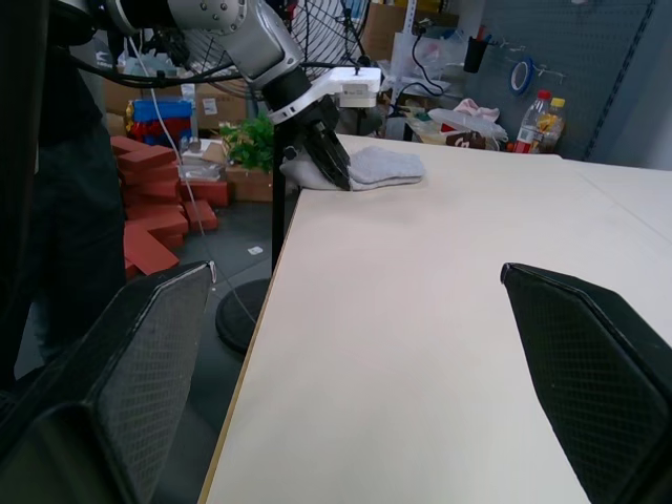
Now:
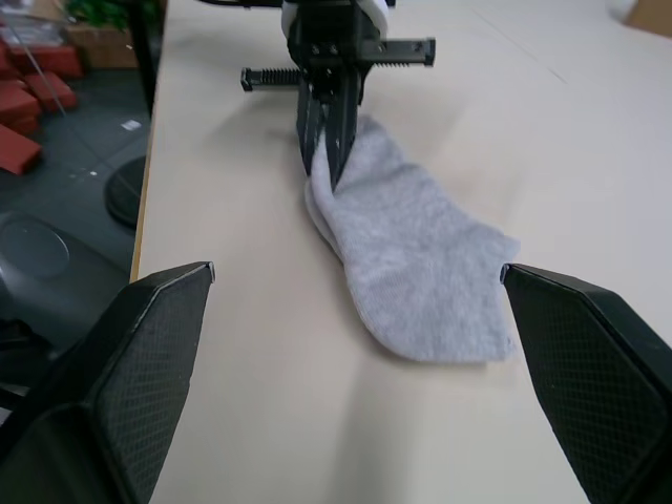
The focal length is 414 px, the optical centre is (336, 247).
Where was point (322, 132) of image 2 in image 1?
moved
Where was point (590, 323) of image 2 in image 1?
on the gripper
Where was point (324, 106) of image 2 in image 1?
moved
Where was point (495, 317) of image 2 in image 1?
out of view
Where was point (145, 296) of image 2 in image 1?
on the gripper
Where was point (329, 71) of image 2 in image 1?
moved
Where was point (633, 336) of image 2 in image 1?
on the gripper
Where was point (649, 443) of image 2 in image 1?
on the gripper
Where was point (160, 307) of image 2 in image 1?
on the gripper
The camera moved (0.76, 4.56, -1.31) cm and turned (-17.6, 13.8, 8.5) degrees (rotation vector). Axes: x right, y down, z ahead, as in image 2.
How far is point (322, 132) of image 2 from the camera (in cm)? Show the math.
Same point in image 1: it moved, so can't triangulate
Estimated depth ≈ 24.8 cm
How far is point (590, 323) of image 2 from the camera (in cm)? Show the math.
Same point in image 1: it moves with the camera, so can't triangulate
Estimated depth ≈ 6.8 cm
